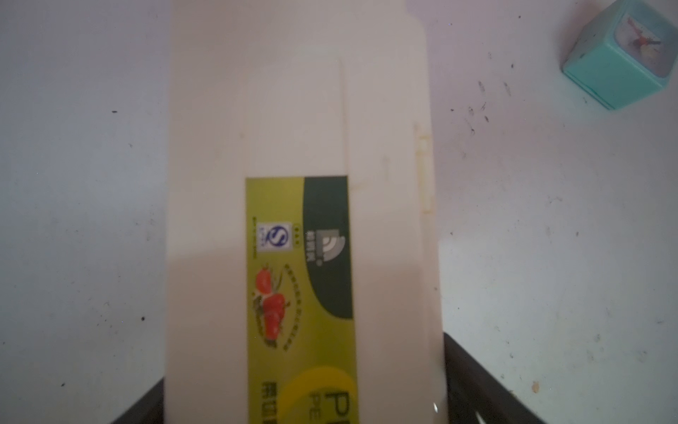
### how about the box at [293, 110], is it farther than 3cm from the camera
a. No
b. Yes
b

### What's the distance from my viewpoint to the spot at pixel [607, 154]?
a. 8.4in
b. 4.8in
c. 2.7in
a

